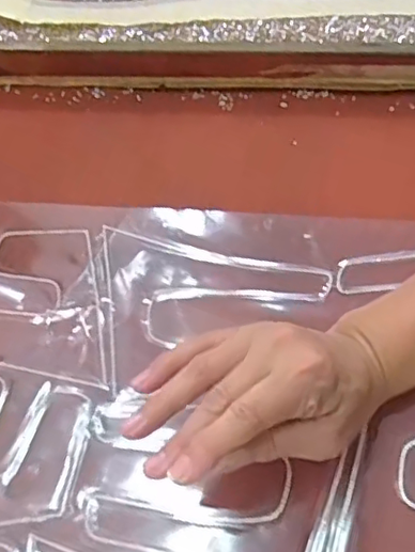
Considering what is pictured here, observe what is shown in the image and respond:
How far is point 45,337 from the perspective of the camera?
434 millimetres

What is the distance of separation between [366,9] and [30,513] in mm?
446

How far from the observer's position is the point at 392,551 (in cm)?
34.6

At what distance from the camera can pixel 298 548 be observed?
354mm

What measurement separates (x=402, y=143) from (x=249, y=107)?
0.421ft

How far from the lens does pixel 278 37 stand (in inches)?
20.24

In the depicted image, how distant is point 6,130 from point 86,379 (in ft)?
0.772

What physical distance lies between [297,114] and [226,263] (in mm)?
145

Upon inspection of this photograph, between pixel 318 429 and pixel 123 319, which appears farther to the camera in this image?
pixel 123 319

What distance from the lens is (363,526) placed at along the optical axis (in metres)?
0.352

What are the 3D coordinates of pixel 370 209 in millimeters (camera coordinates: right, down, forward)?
(123, -50, 464)

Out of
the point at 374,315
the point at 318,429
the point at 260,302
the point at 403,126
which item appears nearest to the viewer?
the point at 318,429

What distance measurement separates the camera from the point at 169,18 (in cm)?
54.4

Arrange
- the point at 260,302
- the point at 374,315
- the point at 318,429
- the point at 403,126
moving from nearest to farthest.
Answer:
the point at 318,429 < the point at 374,315 < the point at 260,302 < the point at 403,126

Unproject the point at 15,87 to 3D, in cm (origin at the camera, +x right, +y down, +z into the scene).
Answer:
(-17.0, -17.0, 56.3)

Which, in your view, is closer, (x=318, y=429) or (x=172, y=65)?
(x=318, y=429)

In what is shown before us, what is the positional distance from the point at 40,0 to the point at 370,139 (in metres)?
0.338

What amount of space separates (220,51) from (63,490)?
0.326 metres

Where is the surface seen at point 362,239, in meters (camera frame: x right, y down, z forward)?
(0.106, -0.026, 0.426)

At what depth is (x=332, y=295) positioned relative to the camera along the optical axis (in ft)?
1.361

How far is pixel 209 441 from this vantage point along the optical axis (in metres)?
0.304

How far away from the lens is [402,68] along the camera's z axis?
0.461 m
